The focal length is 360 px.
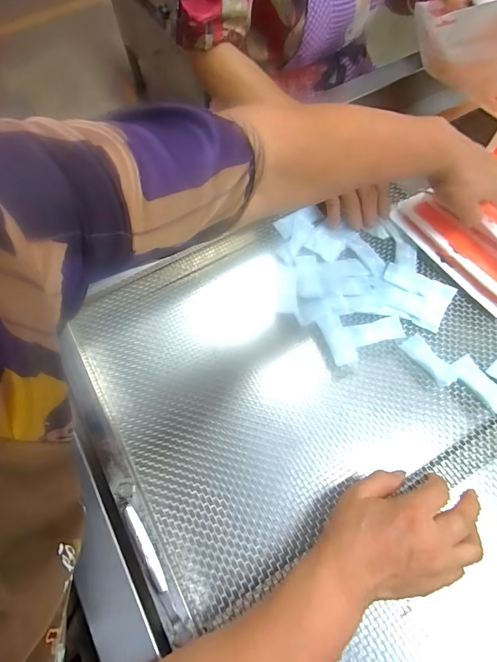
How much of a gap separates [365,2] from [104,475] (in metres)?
0.769

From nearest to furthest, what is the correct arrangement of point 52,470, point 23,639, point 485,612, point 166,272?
point 23,639 < point 52,470 < point 485,612 < point 166,272

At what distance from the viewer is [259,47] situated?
58.4 cm

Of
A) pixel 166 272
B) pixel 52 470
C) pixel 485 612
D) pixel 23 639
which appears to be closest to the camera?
pixel 23 639

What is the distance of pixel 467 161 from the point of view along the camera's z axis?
0.392m

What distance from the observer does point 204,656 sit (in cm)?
27.1

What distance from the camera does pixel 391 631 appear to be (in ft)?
1.117

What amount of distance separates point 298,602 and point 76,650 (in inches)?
8.59

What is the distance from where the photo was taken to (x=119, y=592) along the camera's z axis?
1.060 feet

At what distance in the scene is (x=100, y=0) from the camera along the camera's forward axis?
1963mm

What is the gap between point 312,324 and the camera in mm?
459

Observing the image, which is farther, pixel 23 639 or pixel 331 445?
pixel 331 445

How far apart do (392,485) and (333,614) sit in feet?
0.407

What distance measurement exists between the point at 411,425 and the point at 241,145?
0.337 m

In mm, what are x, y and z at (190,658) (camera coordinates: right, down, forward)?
(-44, 247, 272)

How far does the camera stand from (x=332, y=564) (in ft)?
1.001

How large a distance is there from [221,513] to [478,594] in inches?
9.92

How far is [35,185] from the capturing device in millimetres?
171

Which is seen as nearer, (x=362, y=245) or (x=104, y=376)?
(x=104, y=376)

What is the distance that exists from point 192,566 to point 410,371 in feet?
1.031

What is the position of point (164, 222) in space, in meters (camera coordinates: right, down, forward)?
(-0.053, -0.068, 0.226)

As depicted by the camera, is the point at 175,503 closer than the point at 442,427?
Yes

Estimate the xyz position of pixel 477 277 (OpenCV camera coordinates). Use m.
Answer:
(0.284, -0.067, 0.470)
